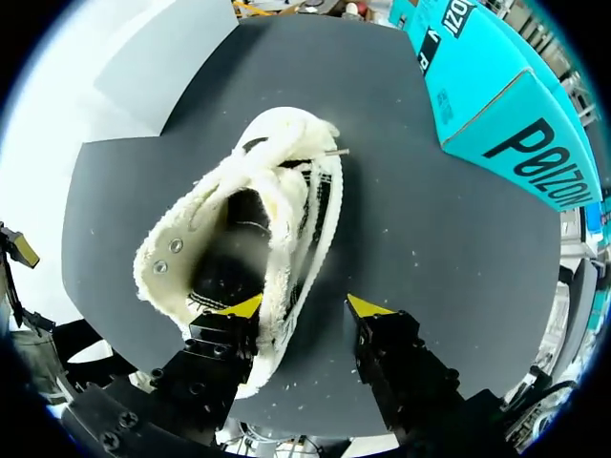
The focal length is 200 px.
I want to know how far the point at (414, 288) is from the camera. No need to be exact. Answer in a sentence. From the viewpoint of this photo, the point at (414, 288) is 0.17 metres away.
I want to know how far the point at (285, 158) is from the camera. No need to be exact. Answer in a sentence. From the viewpoint of this photo, the point at (285, 158) is 0.11 metres away.
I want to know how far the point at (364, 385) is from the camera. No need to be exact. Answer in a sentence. From the viewpoint of this photo, the point at (364, 385) is 0.16 metres away.
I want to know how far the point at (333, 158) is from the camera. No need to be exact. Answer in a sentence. From the viewpoint of this photo, the point at (333, 158) is 0.14 metres away.
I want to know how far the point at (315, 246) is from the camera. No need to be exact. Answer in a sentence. From the viewpoint of this photo, the point at (315, 246) is 0.14 metres away.
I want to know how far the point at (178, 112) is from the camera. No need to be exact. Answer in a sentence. From the viewpoint of this photo, the point at (178, 112) is 0.21 metres away.
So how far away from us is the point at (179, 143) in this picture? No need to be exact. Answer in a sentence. Measured from the camera, the point at (179, 143) is 0.20 metres away.
